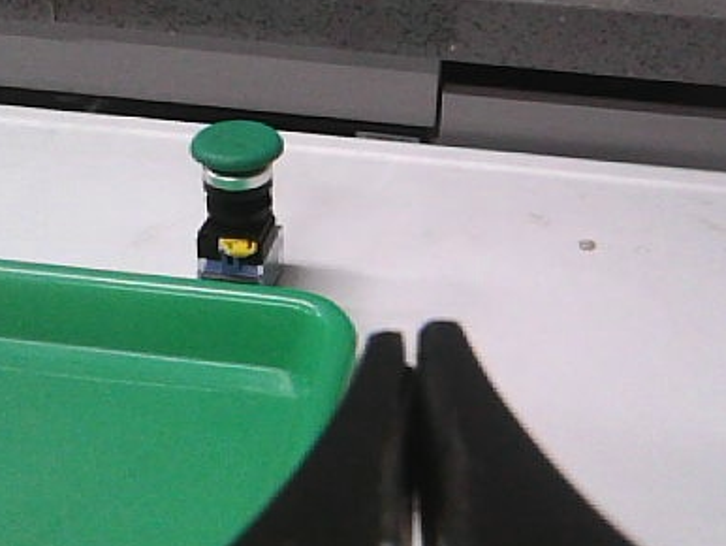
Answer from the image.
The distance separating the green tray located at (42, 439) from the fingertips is 266 mm.
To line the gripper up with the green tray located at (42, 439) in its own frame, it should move 135 mm to the left and 146 mm down.
